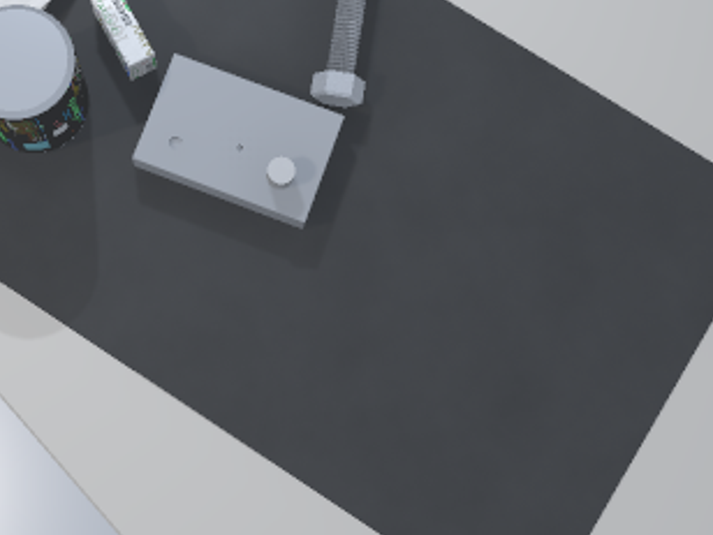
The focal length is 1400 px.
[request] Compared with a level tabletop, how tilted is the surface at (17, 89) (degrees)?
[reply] roughly 0°
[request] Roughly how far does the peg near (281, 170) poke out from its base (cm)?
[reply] roughly 1.9cm
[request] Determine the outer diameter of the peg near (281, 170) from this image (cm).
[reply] roughly 1.8cm
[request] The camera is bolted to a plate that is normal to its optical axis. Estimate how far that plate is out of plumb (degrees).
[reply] roughly 81°
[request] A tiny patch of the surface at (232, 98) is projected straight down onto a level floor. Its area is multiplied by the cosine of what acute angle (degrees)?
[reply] roughly 0°
